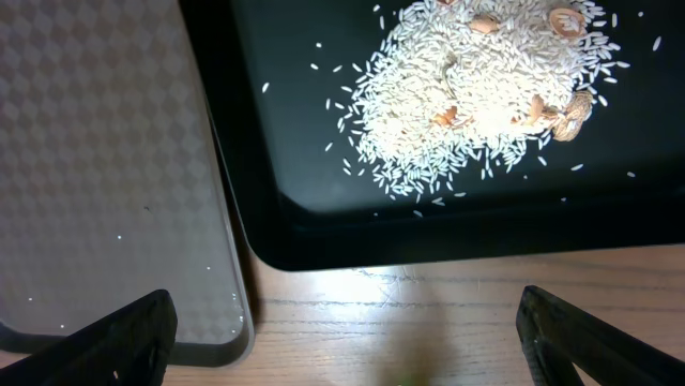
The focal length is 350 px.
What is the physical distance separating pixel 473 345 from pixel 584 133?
16.5 centimetres

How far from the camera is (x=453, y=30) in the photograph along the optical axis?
7.32 inches

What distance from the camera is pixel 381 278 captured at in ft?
0.829

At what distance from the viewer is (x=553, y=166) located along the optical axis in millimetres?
204

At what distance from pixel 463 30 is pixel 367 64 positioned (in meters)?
0.055

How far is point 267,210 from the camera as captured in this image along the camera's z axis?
229 millimetres

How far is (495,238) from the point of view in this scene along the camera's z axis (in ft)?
0.658

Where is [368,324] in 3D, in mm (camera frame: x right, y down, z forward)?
(23, 103, 268)

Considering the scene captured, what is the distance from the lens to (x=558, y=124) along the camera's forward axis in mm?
193

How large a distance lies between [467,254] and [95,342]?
0.559ft

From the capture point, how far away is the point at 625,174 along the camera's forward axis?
0.199m

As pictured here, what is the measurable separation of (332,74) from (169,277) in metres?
0.208

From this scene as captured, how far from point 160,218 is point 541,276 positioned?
277 mm

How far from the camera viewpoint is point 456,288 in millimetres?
245

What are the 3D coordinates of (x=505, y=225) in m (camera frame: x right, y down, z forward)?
(0.101, 0.021, 0.211)

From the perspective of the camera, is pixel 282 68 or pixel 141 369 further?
pixel 282 68

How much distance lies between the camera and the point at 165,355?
94mm

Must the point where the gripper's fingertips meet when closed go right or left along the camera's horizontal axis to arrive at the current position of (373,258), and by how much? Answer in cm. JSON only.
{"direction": "right", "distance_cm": 2.0}

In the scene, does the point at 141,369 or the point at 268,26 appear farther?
the point at 268,26

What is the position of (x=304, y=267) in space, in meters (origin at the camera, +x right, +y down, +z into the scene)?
(-0.021, 0.046, 0.210)

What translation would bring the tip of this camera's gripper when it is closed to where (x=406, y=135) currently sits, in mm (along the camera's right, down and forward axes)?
(40, -68, 115)

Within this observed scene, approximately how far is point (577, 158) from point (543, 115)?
0.114 feet

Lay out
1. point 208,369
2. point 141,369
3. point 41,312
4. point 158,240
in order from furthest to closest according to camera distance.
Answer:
1. point 41,312
2. point 208,369
3. point 158,240
4. point 141,369

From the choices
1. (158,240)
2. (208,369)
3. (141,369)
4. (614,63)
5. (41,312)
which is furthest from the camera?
(41,312)

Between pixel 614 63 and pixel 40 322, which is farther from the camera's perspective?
pixel 40 322

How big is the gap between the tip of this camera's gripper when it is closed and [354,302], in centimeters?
17.7

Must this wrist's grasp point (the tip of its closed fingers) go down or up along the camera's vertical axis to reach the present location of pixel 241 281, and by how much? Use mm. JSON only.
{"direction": "down", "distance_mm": 33}
